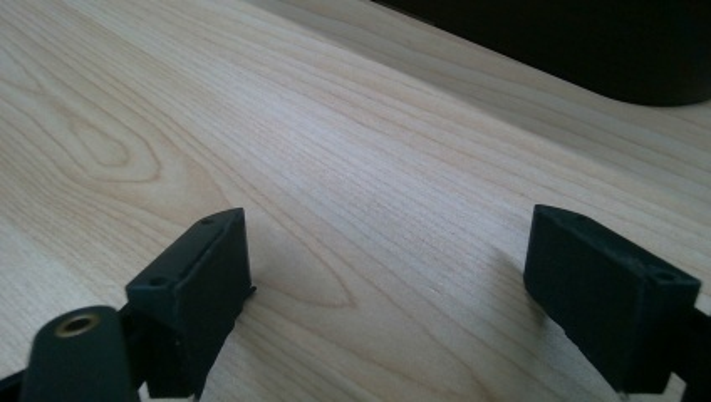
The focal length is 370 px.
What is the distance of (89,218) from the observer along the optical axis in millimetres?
114

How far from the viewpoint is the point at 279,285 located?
103 mm

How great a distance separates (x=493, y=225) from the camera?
11.1 cm

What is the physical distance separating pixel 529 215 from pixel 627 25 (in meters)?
0.07

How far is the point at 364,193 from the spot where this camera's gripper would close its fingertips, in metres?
0.01

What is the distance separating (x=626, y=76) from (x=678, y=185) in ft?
0.13

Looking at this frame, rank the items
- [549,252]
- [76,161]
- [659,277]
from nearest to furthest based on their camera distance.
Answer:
1. [659,277]
2. [549,252]
3. [76,161]

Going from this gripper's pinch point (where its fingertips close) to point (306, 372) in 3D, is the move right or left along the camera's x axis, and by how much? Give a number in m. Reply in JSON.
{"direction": "left", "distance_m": 0.021}

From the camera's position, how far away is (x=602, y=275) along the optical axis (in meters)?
0.07

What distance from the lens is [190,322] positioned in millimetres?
61

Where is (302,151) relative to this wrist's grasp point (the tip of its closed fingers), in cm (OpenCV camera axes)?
(-2.7, -2.3, 1.3)

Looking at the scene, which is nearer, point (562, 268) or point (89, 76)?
point (562, 268)

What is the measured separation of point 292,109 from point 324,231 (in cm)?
5.1

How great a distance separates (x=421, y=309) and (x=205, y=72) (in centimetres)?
12.0

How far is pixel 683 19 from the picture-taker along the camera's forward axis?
106mm

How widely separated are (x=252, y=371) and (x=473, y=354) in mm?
57

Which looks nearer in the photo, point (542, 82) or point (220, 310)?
point (220, 310)

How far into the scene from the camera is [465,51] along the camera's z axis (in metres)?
0.15

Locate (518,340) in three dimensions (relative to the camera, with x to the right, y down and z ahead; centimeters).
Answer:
(4.3, 3.7, 9.5)

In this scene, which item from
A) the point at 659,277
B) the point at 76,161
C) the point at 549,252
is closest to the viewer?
the point at 659,277

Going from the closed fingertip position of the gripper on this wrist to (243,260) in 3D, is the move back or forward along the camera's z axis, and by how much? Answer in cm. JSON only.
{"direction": "back", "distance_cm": 2.7}

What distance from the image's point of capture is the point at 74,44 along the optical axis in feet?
0.50

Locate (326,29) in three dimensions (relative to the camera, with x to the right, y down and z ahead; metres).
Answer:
(-0.012, -0.074, 0.156)

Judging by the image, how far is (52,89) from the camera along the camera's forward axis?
0.461 feet

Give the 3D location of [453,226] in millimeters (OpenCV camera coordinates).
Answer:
(30, 8, 111)
